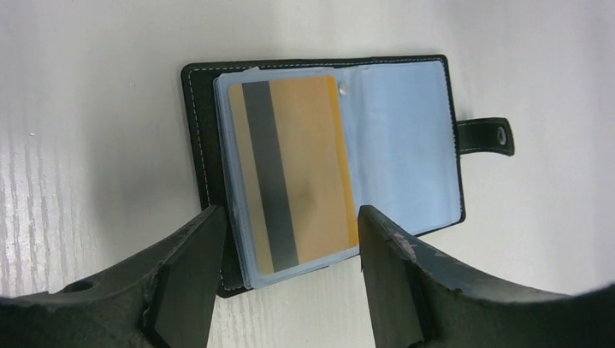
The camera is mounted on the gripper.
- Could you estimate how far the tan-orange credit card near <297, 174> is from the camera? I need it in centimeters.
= 17.4
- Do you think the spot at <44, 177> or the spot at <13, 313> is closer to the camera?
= spot at <13, 313>
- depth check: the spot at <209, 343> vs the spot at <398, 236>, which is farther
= spot at <209, 343>
